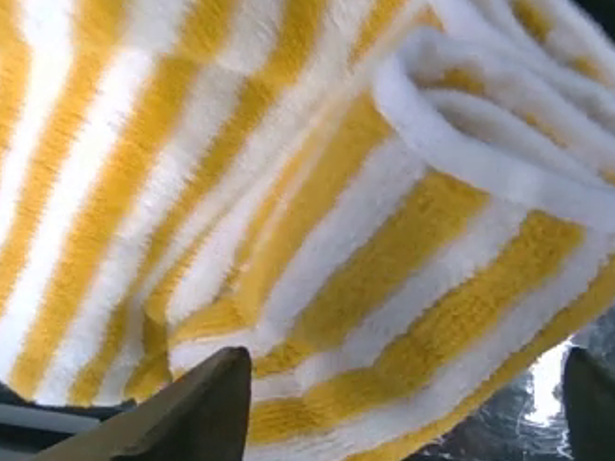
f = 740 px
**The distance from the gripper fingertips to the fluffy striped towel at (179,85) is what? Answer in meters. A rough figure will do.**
My estimate: 0.07 m.

